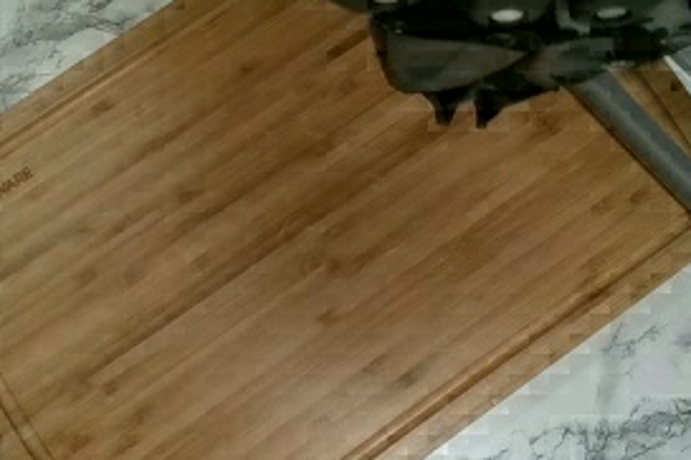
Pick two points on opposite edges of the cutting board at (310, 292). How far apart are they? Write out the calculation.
Physical span ≈ 29.6 cm
Opposite edges: (122, 36), (427, 451)
Span in the image = √((427 − 122)² + (451 − 36)²) = 515 px
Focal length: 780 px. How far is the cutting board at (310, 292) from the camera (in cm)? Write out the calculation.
Distance from the camera = focal length × physical span ÷ span in the image = 780 × 29.6 ÷ 515 = 44.8 cm
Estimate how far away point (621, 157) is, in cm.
42.9
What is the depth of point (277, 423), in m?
0.412
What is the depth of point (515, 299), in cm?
41.7
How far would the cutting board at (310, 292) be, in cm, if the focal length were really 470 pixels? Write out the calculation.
Distance from the camera = focal length × physical span ÷ span in the image = 470 × 29.6 ÷ 515 = 27.0 cm
